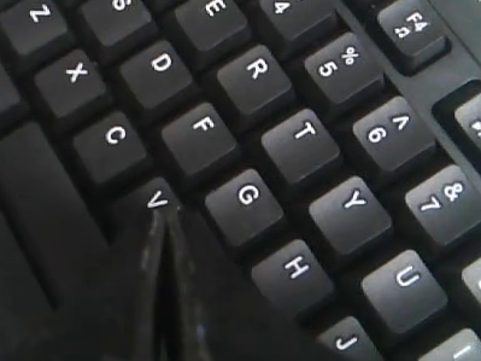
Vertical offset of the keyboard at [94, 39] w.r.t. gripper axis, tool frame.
Up 4.0 centimetres.
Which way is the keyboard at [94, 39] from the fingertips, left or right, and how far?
Left 1.7 centimetres.
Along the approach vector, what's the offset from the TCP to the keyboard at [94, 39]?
4.6 centimetres.
